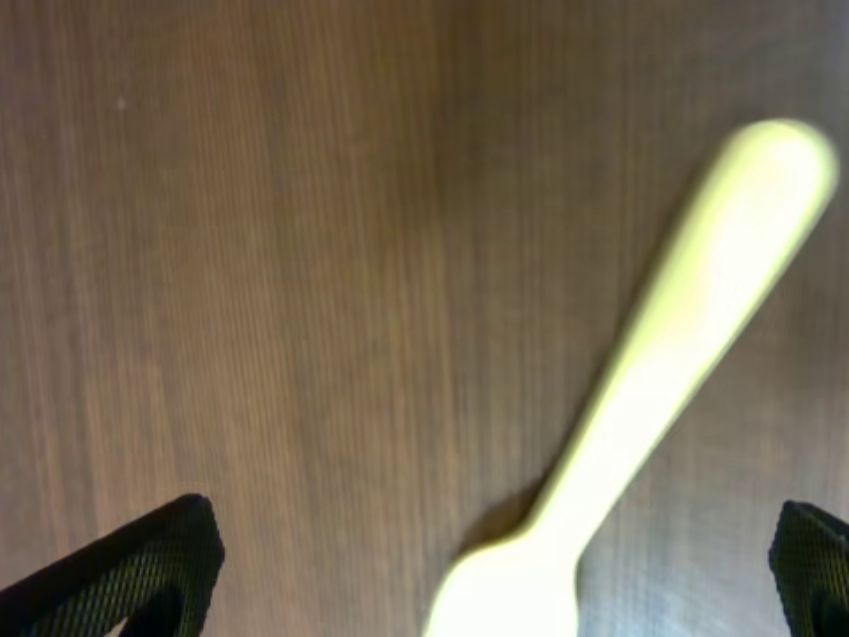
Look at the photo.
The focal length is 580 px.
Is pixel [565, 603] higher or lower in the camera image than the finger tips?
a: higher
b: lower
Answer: b: lower
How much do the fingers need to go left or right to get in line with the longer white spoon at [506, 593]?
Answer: right by 0.3 centimeters
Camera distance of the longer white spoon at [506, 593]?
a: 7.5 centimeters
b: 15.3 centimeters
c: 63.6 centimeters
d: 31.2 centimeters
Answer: b: 15.3 centimeters
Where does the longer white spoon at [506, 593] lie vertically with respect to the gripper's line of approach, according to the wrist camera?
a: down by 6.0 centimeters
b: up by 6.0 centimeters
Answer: a: down by 6.0 centimeters
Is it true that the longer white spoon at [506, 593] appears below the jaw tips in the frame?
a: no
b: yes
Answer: b: yes
